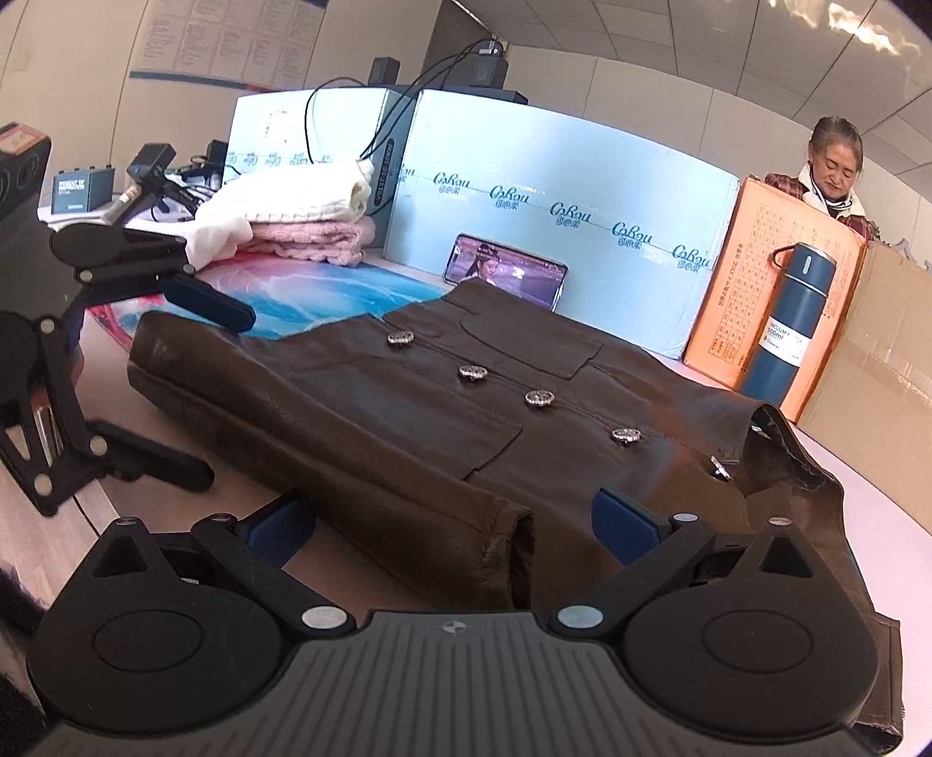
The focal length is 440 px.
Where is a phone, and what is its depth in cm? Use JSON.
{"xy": [504, 274], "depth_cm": 58.3}
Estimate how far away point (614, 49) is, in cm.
293.2
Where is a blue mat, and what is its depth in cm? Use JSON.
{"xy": [327, 292], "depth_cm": 43.9}
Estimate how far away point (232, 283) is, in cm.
40.3
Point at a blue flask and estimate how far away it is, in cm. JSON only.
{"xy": [787, 326], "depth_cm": 40.5}
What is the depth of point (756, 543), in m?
0.070
